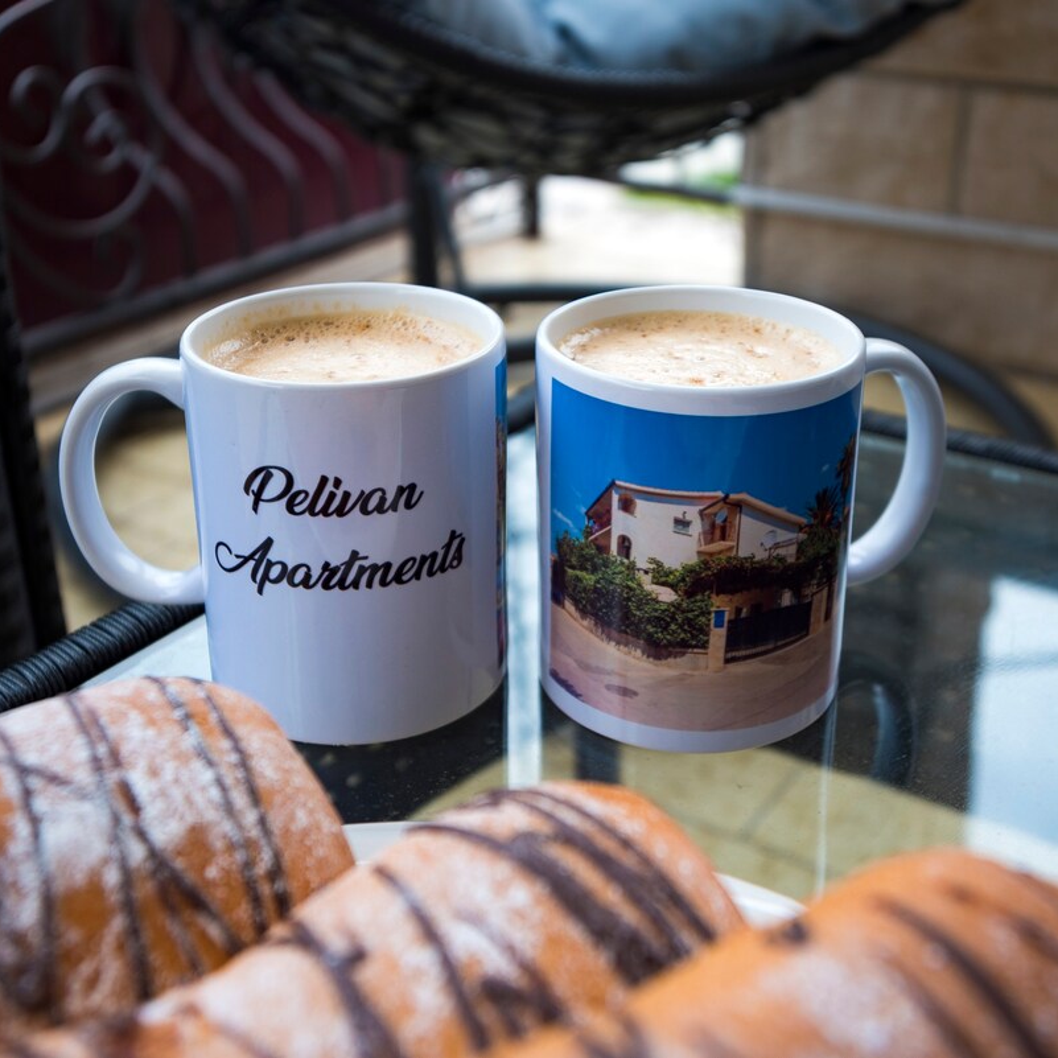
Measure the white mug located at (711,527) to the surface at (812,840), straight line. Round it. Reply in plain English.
roughly 9 cm

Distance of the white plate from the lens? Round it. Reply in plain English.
It's about 49 cm away.

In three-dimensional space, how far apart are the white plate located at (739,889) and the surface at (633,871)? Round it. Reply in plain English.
It comes to 7 cm.

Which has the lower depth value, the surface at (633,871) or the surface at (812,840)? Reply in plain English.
The nearer one is the surface at (633,871).

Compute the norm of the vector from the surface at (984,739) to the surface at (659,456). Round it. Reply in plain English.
approx 15 cm

